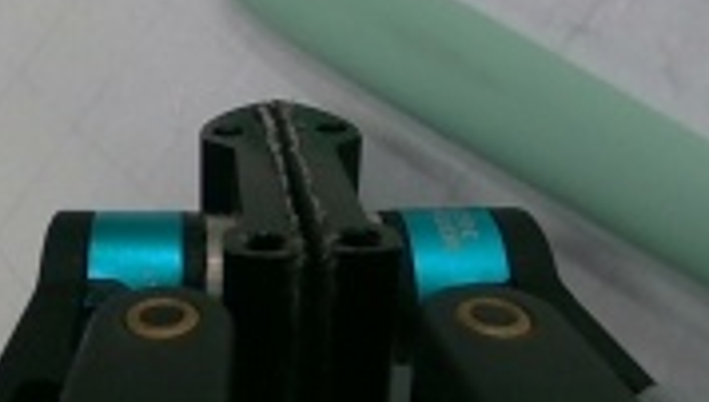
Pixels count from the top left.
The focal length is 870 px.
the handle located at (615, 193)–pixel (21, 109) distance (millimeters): 97
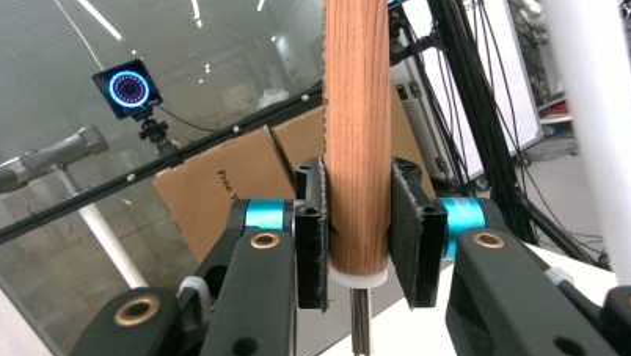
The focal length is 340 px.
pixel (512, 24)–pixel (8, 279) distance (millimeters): 3709
